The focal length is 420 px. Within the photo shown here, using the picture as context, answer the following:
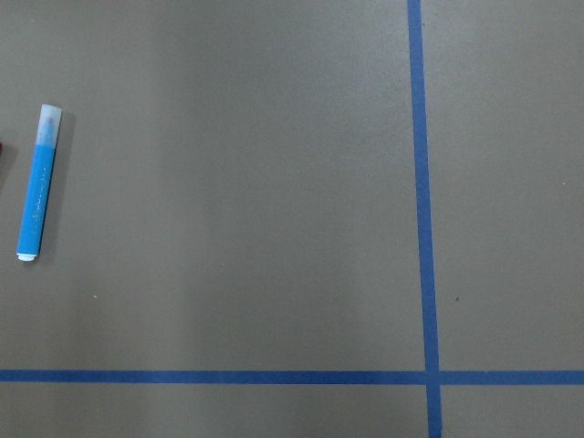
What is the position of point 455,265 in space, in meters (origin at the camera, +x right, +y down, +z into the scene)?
(0.123, 0.036, 0.315)

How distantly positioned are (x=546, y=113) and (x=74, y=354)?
42.0 centimetres

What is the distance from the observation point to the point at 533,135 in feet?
1.036

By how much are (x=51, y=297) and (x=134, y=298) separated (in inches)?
2.95

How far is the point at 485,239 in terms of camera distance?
314 millimetres

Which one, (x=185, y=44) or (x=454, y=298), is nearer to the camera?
(x=454, y=298)

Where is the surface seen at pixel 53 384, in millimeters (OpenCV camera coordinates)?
(-199, 139, 350)

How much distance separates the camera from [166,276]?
1.131ft

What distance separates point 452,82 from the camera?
32.7cm

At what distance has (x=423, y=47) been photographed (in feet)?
1.090

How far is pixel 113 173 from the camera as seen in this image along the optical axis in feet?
1.176

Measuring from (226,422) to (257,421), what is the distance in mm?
25

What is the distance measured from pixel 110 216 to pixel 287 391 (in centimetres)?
20.4

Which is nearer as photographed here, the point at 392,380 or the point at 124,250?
the point at 392,380

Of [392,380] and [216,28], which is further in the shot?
[216,28]

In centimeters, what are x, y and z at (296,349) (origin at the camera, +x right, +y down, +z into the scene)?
(0.3, 10.3, 32.6)

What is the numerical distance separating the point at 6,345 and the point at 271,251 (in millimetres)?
243

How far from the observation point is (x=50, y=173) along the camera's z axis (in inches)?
14.26

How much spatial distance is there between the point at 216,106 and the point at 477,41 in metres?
0.213

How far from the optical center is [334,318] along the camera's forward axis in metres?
0.324

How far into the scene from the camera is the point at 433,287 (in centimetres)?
31.6
